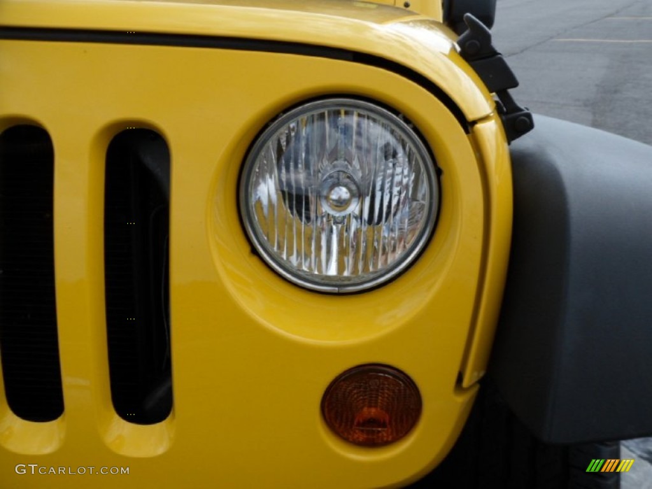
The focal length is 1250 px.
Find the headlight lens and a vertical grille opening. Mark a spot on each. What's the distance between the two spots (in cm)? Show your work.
Headlight lens: at (340, 194), depth ~ 110.2 cm
Vertical grille opening: at (138, 275), depth ~ 114.6 cm
Gap in the image plane ~ 19.7 cm
Depth gap = 114.6 - 110.2 = 4.4 cm
Distance = sqrt(gap in the image plane**2 + depth gap**2) = sqrt(19.7**2 + 4.4**2) = 20.2 cm
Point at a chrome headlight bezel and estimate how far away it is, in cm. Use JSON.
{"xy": [340, 191], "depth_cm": 110.2}
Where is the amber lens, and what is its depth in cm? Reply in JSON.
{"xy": [372, 405], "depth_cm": 111.9}
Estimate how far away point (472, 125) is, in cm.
108.4
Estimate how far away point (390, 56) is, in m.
1.07
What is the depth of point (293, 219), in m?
1.11
